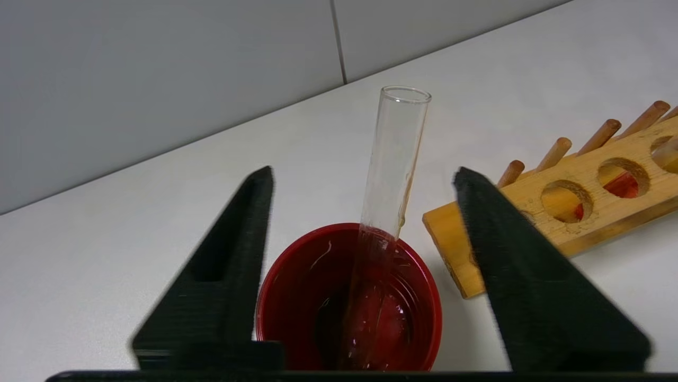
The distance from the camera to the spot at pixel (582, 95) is 11.7 inches.
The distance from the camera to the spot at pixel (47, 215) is 12.8 inches.
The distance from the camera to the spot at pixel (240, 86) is 12.0 inches.
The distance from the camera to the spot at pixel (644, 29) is 12.6 inches.
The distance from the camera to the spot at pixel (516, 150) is 11.0 inches.
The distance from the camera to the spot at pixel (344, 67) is 12.9 inches.
